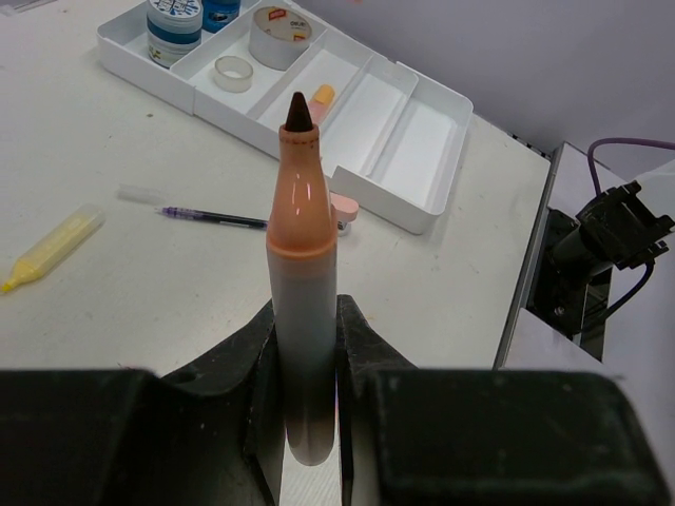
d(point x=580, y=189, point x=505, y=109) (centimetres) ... 19
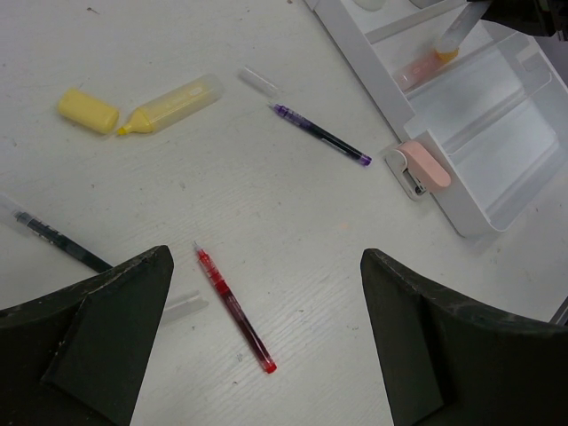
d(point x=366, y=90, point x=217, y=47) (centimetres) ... 17
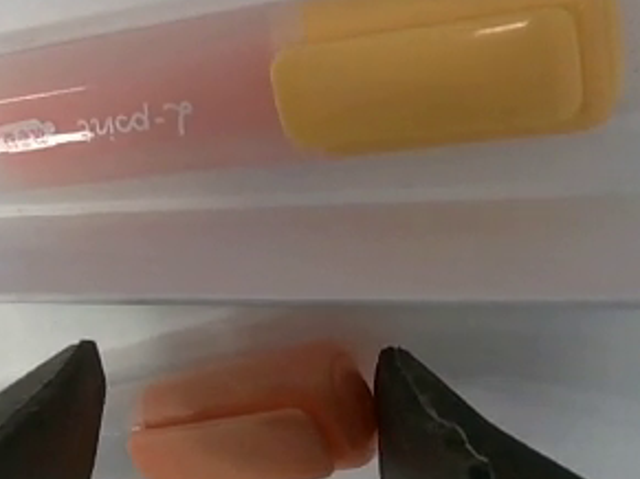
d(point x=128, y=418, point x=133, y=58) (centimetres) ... 7
